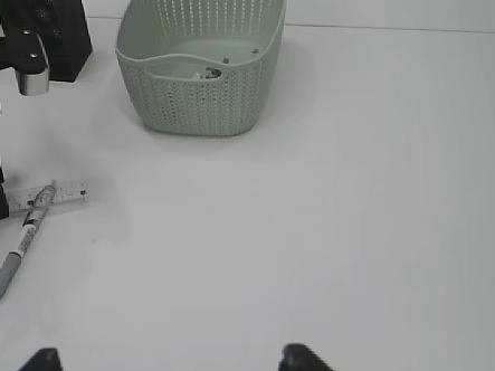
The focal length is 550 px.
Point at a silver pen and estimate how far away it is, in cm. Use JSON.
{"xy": [44, 198], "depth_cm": 52.2}
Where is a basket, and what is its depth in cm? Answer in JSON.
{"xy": [173, 45], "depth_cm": 67.1}
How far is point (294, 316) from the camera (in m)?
0.42
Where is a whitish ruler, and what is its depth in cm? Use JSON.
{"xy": [69, 190], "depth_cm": 52.6}
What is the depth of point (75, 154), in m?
0.57
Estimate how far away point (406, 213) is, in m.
0.48
